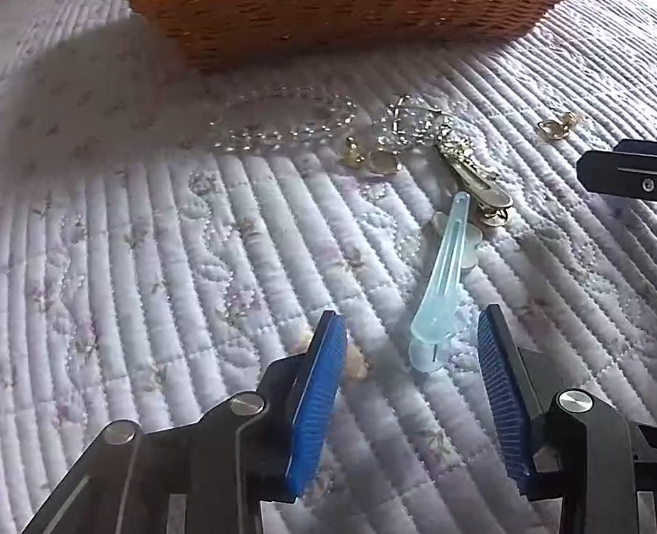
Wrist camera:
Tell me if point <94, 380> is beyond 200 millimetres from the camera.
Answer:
No.
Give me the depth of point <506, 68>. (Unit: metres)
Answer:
About 0.231 metres.
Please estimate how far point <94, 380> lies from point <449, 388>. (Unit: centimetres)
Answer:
About 11.9 centimetres.
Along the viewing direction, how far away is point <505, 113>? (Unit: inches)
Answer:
About 8.1 inches.
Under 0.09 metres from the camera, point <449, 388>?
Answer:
No.
